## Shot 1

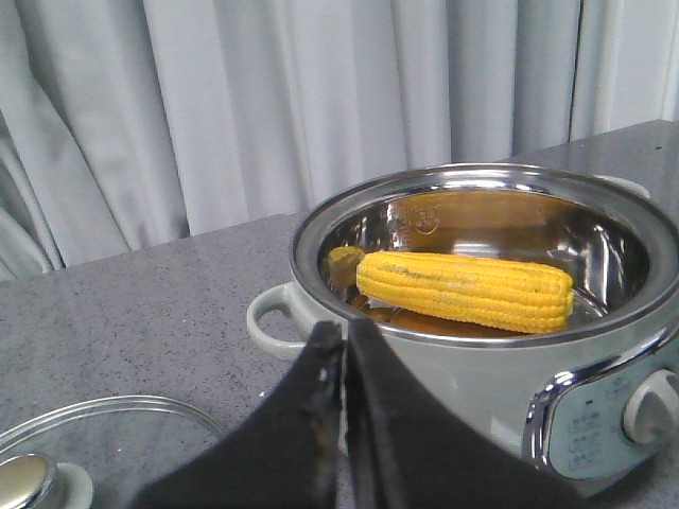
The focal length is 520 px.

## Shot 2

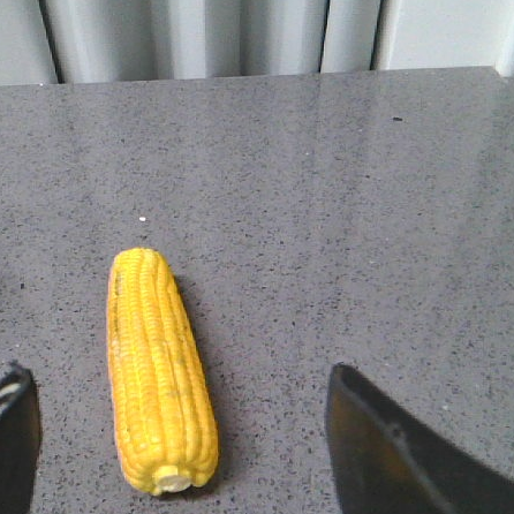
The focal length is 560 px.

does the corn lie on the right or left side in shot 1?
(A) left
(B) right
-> B
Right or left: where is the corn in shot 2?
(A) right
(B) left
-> B
